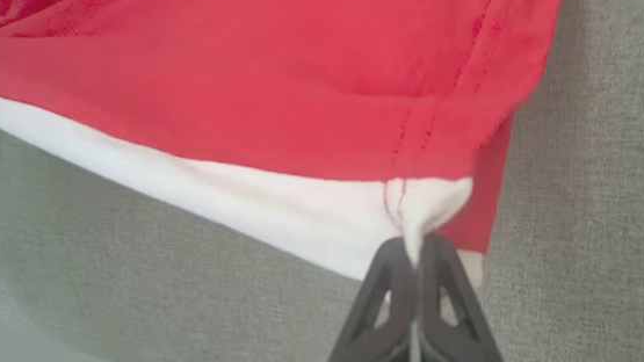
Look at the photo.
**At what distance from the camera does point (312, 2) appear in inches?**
8.8 inches.

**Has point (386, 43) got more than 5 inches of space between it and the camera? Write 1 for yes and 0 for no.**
1

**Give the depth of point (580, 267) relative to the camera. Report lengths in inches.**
7.0 inches.

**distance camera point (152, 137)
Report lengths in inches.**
8.2 inches.

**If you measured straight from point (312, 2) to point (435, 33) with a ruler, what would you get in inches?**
2.0 inches.

